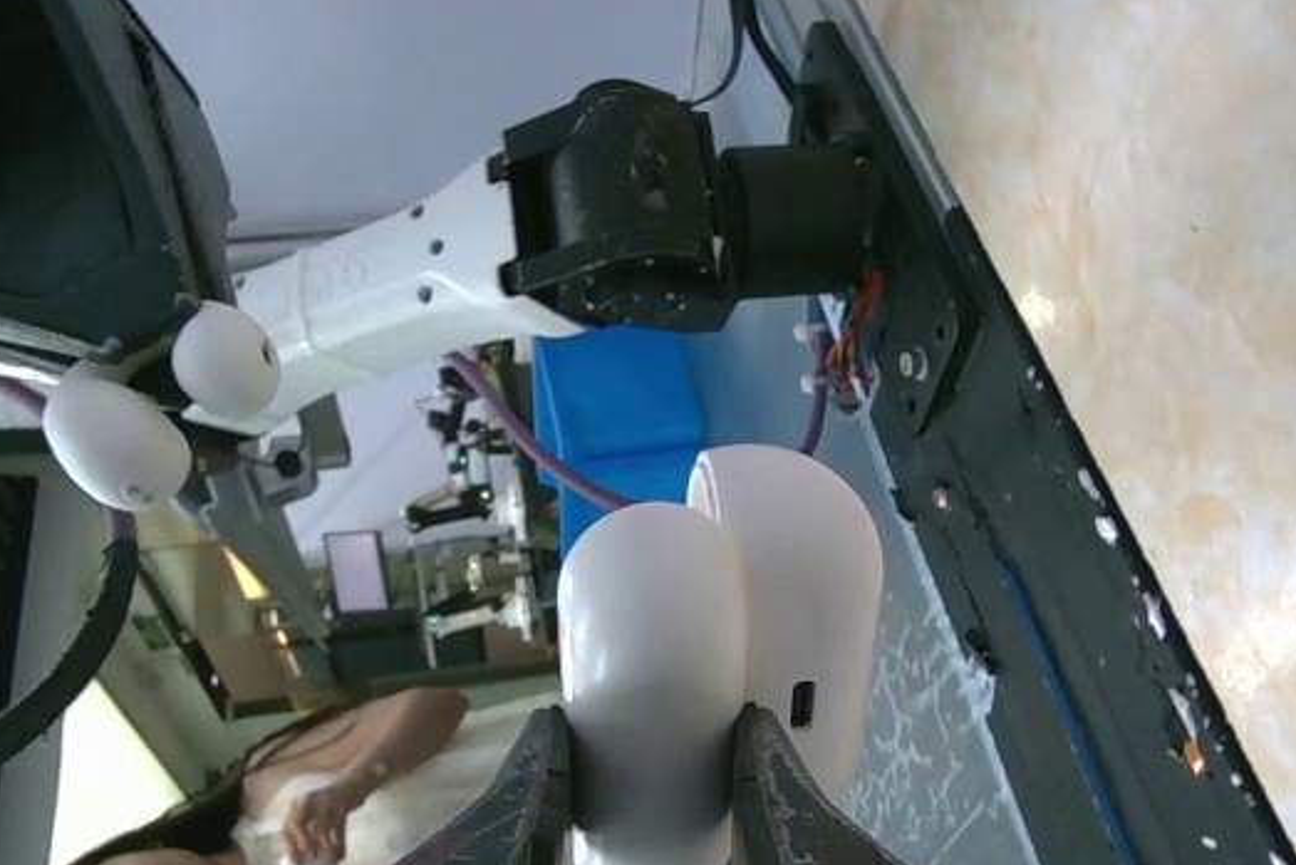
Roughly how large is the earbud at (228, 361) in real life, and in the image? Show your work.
Physical size ≈ 1.2 cm
Opposite edges: (198, 402), (258, 322)
Size in pixels = sqrt((258 - 198)^2 + (402 - 322)^2) = 100 px
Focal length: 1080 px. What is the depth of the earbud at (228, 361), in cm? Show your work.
Depth = focal length * physical size / size in pixels = 1080 * 1.2 / 100 = 13.0 cm
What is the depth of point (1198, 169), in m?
0.270
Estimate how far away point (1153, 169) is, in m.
0.287
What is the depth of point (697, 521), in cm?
13.1
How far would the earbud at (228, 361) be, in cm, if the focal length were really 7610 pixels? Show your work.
Depth = focal length * physical size / size in pixels = 7610 * 1.2 / 100 = 91.3 cm
